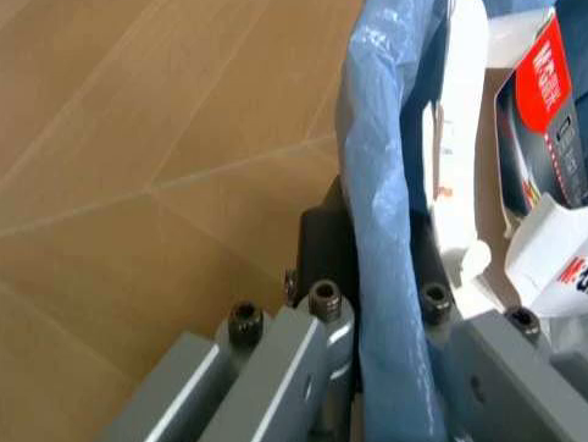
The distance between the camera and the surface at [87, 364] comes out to 16.3 inches.
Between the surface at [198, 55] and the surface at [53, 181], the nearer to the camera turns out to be the surface at [53, 181].
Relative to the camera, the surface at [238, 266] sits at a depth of 18.1 inches.
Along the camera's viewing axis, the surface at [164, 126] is 20.5 inches out.
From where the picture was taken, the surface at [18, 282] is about 17.3 inches away.
